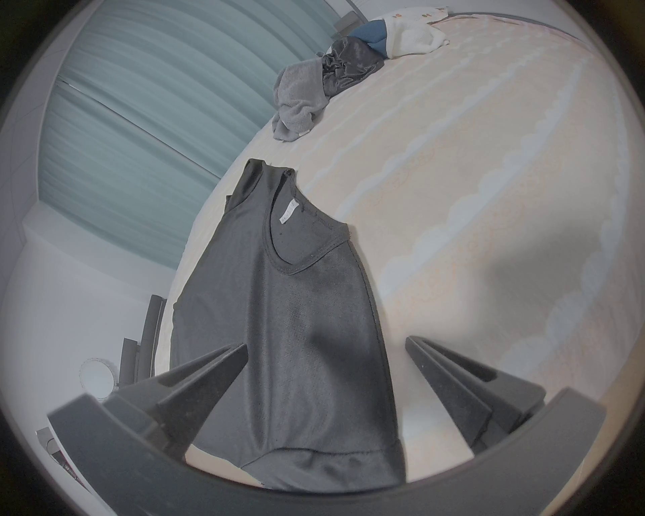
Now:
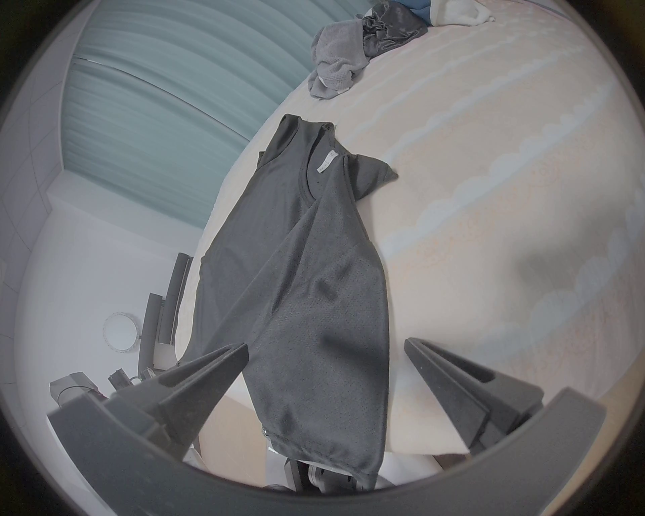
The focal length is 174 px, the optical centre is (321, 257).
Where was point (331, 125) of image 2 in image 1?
[292, 171]
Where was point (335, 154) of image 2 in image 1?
[296, 204]
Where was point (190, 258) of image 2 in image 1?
[164, 301]
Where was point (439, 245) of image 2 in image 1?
[400, 305]
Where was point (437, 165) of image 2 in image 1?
[395, 215]
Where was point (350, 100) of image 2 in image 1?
[310, 144]
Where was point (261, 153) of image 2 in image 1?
[228, 197]
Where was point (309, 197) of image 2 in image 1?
[272, 251]
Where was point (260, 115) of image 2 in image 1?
[229, 154]
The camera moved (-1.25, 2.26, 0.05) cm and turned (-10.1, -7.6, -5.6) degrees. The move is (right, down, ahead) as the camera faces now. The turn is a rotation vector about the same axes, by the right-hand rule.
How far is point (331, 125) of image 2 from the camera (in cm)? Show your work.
Same point in image 1: (292, 171)
Lens distortion: too large to triangulate
Depth ≈ 22.0 cm
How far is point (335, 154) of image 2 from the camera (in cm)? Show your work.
Same point in image 1: (296, 204)
Lens distortion: too large to triangulate
Depth ≈ 18.4 cm
